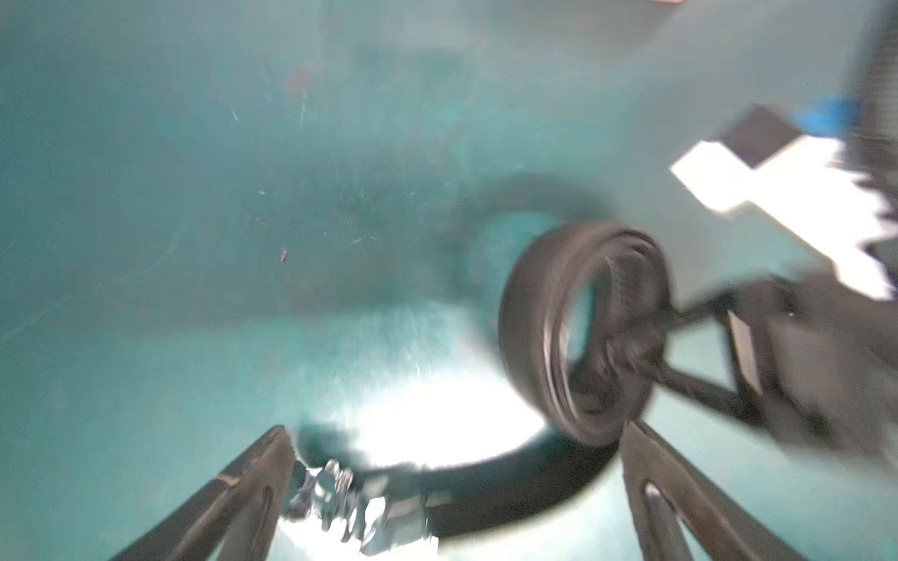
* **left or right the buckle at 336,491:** left
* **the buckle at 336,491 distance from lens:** 18.3 centimetres
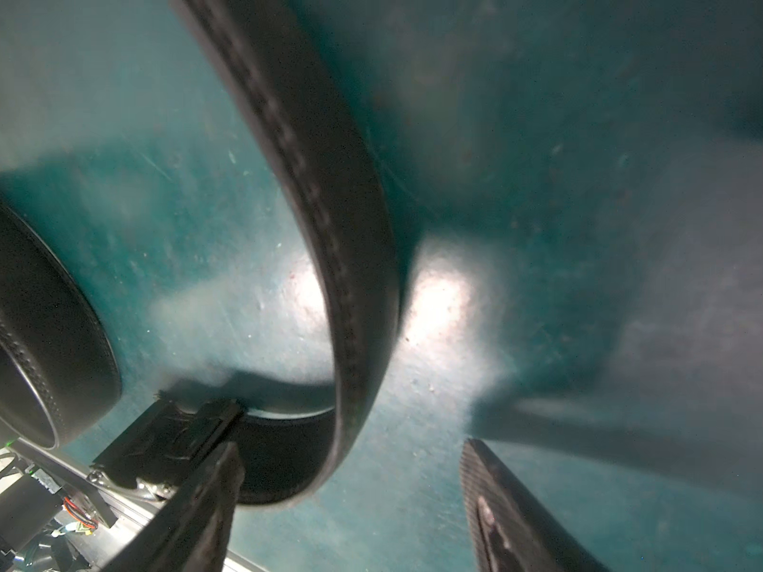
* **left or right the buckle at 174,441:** left
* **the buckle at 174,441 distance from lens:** 15.1 centimetres
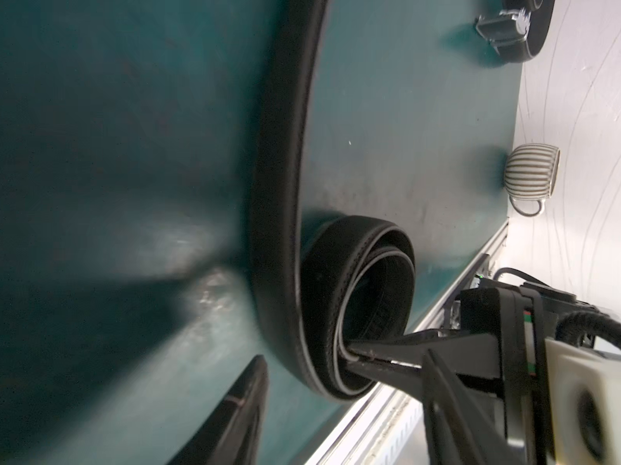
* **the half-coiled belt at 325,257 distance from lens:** 13.1 centimetres
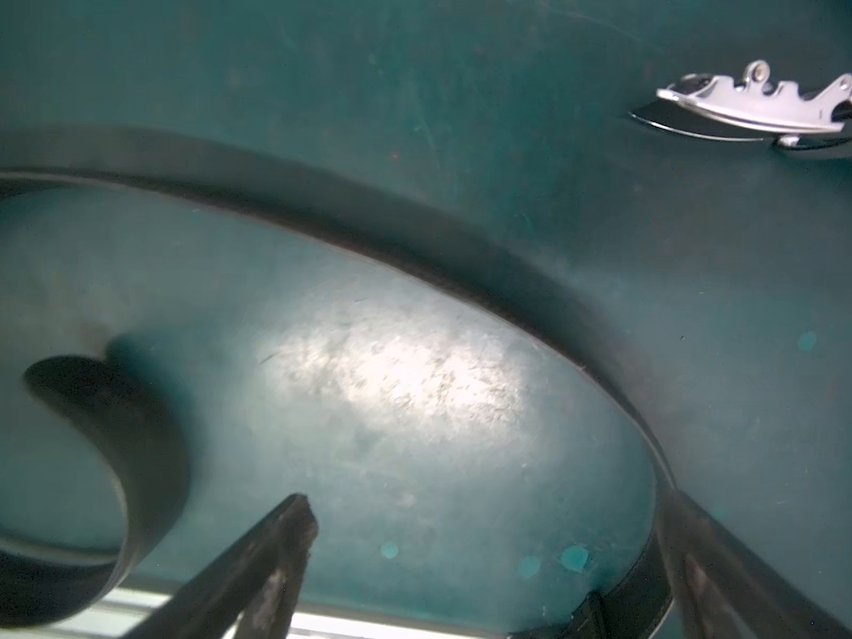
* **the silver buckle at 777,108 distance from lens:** 12.3 centimetres
